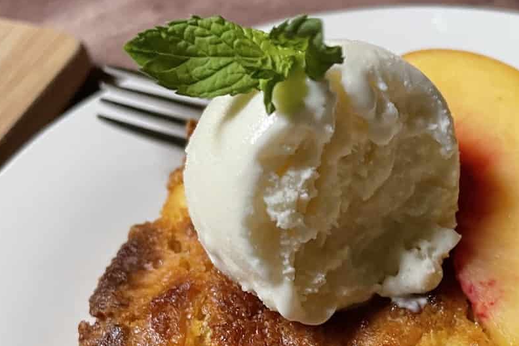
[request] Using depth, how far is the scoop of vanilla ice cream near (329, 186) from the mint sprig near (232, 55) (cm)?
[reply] 3.0
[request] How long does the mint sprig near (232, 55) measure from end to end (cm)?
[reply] 3.9
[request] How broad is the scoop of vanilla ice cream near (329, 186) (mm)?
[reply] 53
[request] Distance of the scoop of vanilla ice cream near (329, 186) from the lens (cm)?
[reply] 25.4
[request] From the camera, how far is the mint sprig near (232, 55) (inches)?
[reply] 9.8
